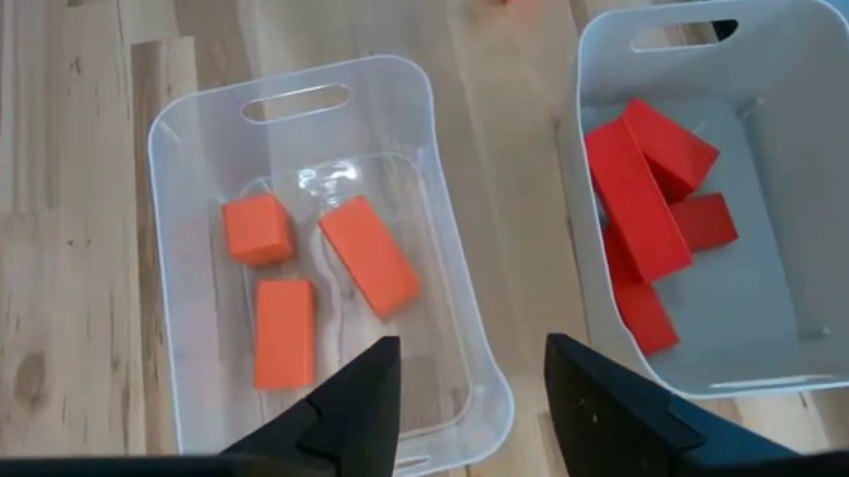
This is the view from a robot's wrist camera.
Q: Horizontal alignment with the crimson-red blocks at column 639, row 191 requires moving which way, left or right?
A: That's right.
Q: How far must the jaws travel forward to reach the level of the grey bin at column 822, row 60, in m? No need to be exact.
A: The grey bin at column 822, row 60: 0.19m.
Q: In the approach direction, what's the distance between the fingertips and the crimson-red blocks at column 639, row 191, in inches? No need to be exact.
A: That'd be 7in.
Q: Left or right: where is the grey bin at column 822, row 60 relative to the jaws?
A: Going by the photo, right.
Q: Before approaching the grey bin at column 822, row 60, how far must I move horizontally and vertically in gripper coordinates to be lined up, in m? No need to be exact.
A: It's 0.20m to the right and 0.07m up.
